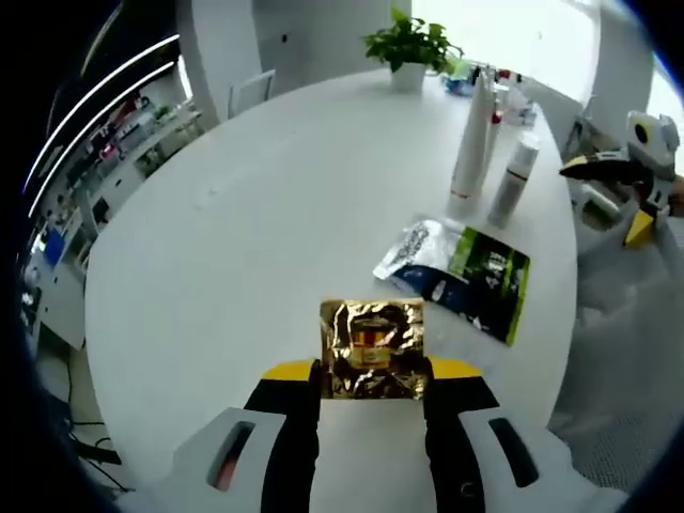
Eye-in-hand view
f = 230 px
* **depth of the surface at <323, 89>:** 794 millimetres
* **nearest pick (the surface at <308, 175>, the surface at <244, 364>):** The surface at <244, 364>
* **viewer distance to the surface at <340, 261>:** 243 millimetres
